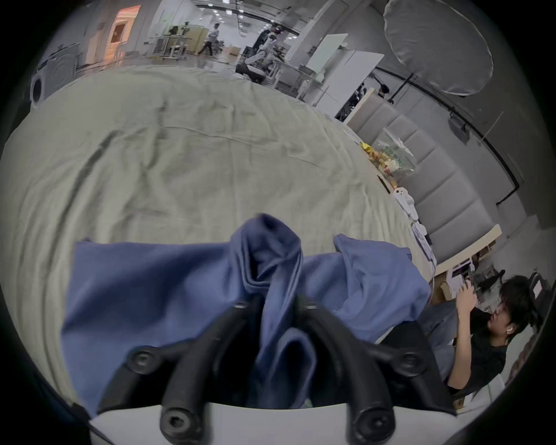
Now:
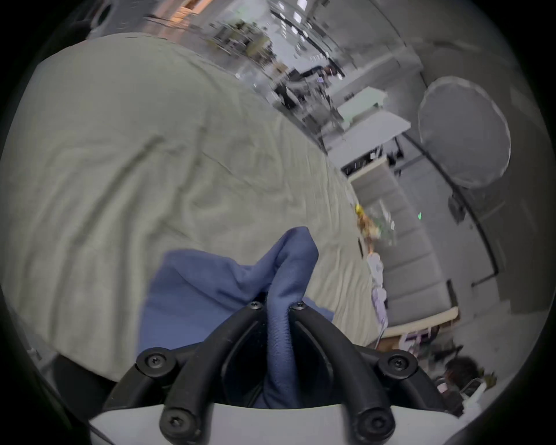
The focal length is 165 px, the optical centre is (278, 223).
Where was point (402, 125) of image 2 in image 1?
[375, 59]
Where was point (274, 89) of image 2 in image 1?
[236, 71]
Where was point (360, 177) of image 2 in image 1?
[355, 115]
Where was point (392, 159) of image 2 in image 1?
[379, 94]
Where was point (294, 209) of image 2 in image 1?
[296, 153]
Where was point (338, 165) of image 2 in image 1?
[329, 118]
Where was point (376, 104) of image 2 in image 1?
[340, 47]
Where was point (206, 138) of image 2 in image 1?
[168, 115]
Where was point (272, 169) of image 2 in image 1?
[256, 122]
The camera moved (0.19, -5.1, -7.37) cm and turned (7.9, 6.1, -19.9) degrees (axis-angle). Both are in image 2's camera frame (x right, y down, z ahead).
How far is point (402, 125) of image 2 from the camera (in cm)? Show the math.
Match in image 1: (375, 59)
Lens distortion: too large to triangulate
Depth ≈ 196.4 cm
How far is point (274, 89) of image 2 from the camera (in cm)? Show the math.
Match in image 1: (236, 71)
Lens distortion: too large to triangulate
Depth ≈ 291.0 cm
